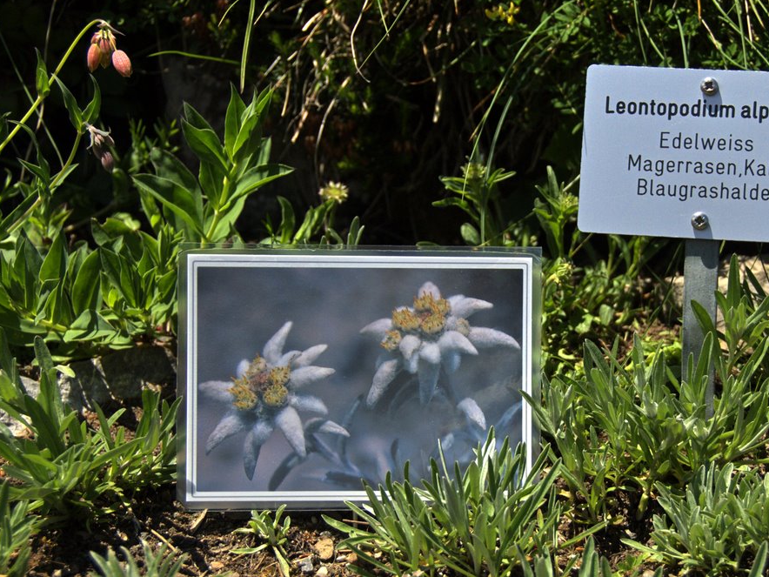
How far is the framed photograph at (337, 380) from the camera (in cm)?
102.7
